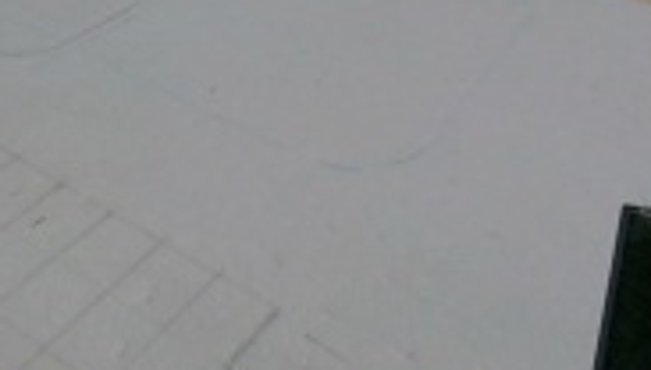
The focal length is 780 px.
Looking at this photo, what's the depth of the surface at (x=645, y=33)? Estimated at 0.359 m.
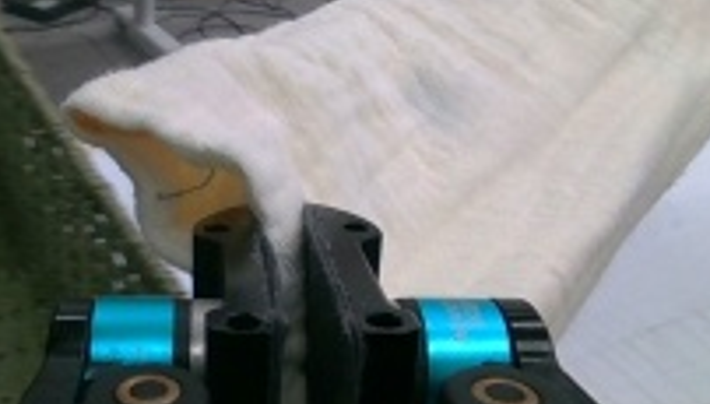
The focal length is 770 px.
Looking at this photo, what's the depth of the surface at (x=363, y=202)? Estimated at 0.161 m.
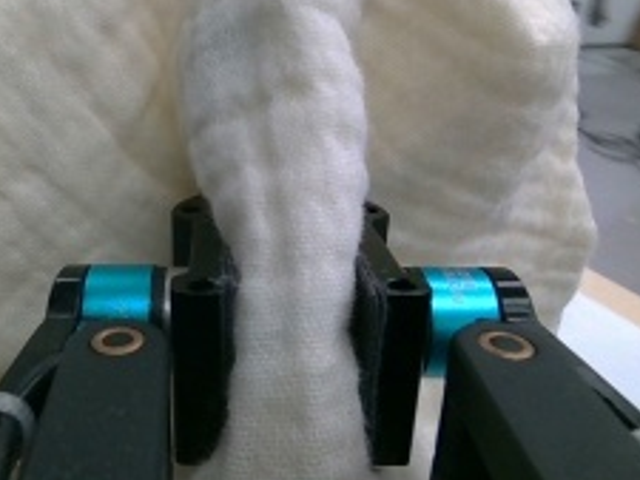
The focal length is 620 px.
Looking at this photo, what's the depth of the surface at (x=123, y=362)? Estimated at 0.065 m.
